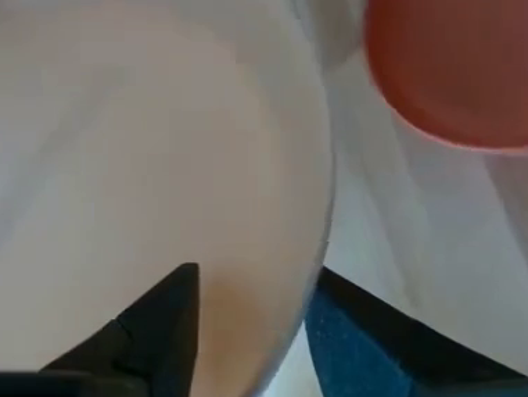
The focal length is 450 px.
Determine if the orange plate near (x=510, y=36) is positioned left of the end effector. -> no
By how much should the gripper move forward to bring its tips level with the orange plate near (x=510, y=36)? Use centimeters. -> Roughly 16.8 centimeters.
